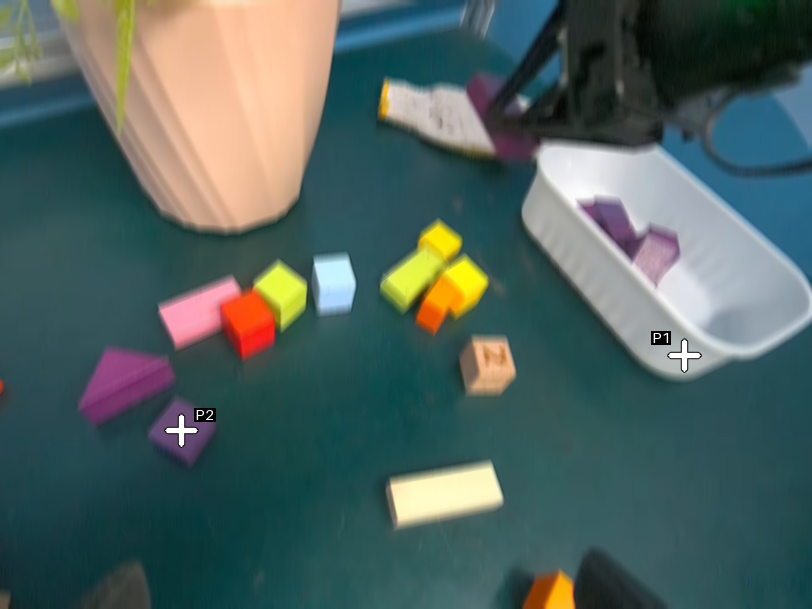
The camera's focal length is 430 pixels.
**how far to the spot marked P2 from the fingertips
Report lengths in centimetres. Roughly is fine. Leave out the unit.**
21

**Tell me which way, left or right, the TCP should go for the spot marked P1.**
right

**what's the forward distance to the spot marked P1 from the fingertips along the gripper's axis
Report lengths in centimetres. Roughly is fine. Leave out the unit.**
23

